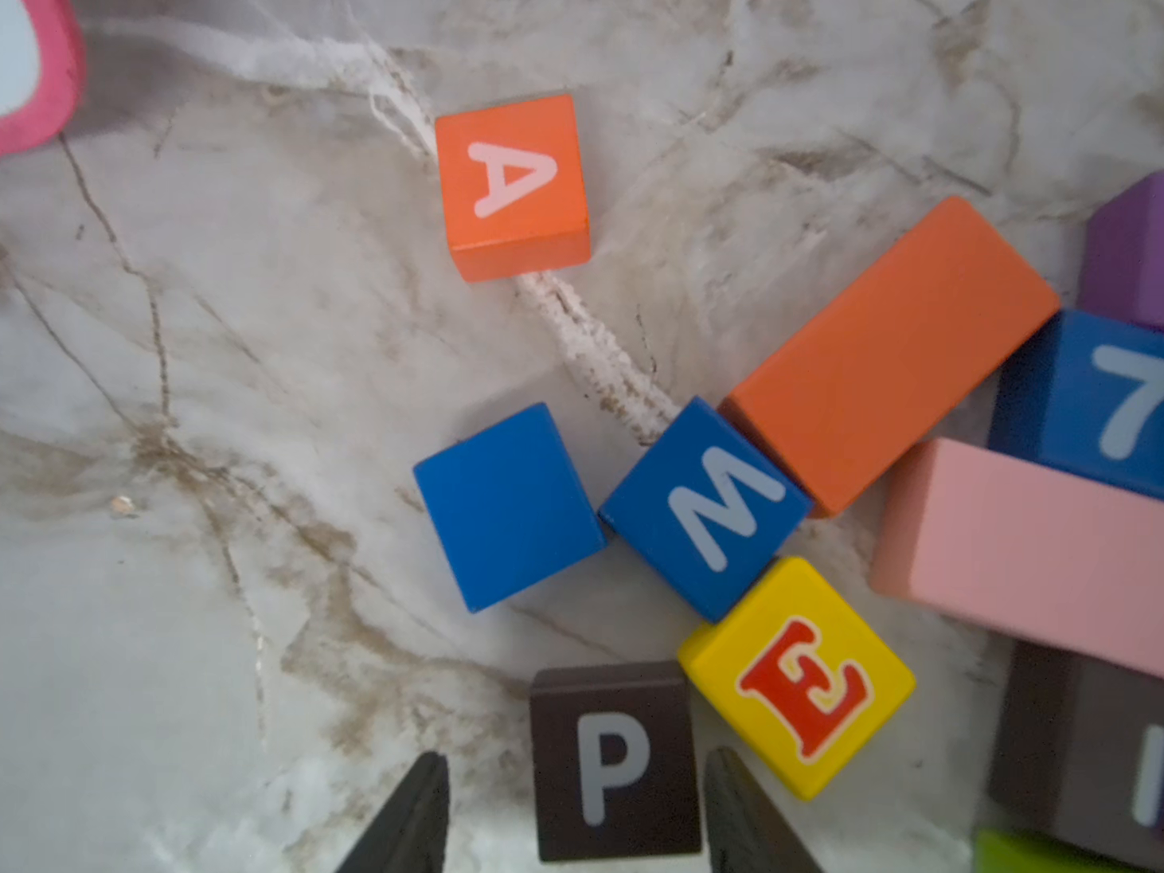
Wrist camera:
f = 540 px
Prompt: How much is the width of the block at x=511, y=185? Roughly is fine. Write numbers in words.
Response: twenty-nine millimetres

